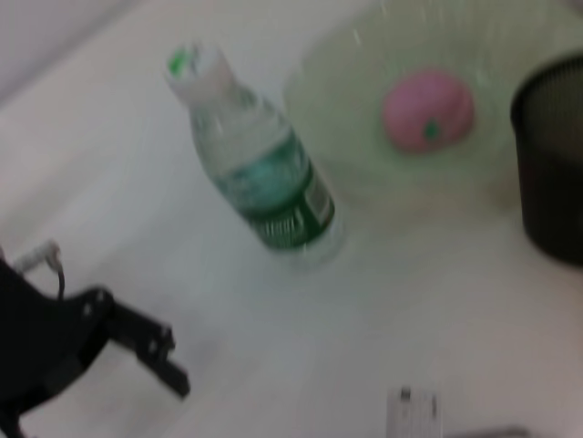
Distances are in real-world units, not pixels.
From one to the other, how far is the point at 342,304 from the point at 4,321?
0.190m

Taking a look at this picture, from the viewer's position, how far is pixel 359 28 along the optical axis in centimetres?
43.4

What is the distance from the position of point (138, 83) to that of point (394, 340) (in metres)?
0.386

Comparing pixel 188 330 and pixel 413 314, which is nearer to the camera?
pixel 413 314

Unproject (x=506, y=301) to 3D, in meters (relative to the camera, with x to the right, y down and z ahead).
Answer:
(0.119, 0.046, 0.318)

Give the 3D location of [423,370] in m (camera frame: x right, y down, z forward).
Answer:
(0.071, 0.084, 0.313)

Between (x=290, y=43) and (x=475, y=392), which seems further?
(x=290, y=43)

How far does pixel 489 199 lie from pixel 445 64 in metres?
0.120

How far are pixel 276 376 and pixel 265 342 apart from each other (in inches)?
0.94

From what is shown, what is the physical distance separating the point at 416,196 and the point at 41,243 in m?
0.326

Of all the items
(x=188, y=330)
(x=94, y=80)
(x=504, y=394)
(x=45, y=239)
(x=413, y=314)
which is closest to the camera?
(x=504, y=394)

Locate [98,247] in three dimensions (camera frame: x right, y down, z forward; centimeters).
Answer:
(-16.4, 2.3, 45.8)

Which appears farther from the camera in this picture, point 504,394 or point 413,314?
point 413,314

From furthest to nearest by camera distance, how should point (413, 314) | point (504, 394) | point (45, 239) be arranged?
point (45, 239)
point (413, 314)
point (504, 394)

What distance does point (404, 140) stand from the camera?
0.381 metres

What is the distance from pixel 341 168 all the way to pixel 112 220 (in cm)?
20.2

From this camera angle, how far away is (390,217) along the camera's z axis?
374 millimetres

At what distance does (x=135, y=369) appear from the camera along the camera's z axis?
15.12 inches

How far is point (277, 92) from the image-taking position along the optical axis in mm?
484

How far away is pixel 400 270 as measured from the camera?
35.1 centimetres

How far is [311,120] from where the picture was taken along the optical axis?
17.65 inches

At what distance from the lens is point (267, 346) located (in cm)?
35.6

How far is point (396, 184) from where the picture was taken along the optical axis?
38.7 cm
